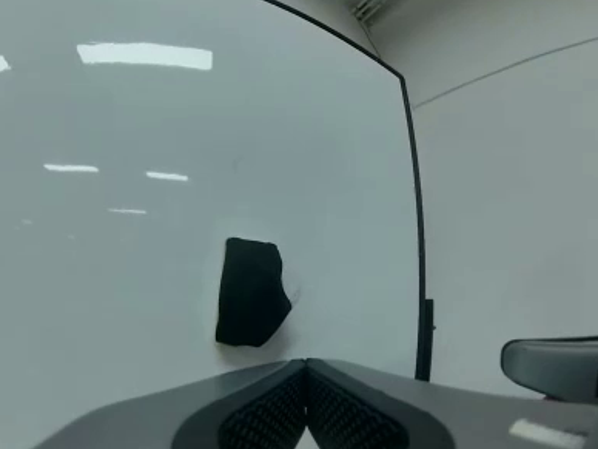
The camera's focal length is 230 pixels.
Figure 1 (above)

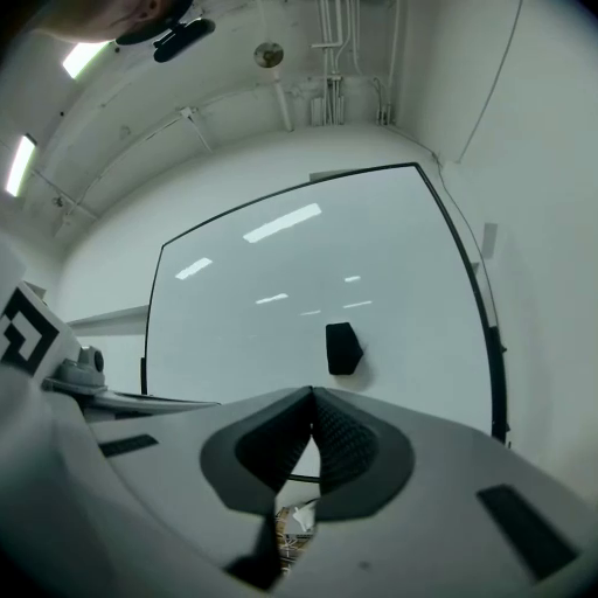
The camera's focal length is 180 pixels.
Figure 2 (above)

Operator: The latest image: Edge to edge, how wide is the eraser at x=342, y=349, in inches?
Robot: Approx. 2.8 inches
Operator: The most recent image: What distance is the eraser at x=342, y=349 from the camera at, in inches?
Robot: Approx. 13.9 inches
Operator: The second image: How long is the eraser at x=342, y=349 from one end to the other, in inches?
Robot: Approx. 4.3 inches
